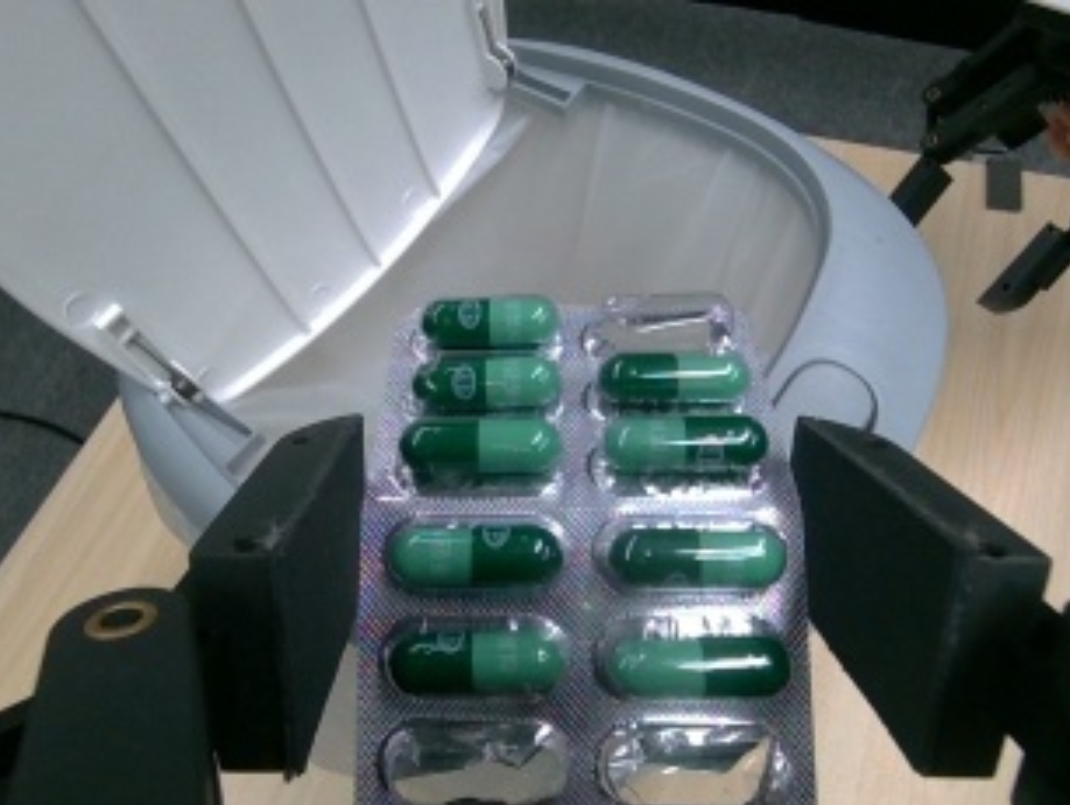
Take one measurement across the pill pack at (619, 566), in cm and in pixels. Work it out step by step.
Physical size ~ 5.0 cm
Edges: (361, 566), (802, 566)
Size in pixels = 802 - 361 = 441 px
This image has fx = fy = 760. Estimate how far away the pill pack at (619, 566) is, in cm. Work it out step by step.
Distance from the camera = focal length * physical size / size in pixels = 760 * 5.0 / 441 = 8.6 cm
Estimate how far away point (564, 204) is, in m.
0.268
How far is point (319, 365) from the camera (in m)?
0.244
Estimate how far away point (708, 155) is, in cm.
23.6
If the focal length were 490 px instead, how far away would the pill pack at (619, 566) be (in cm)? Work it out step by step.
Distance from the camera = focal length * physical size / size in pixels = 490 * 5.0 / 441 = 5.6 cm
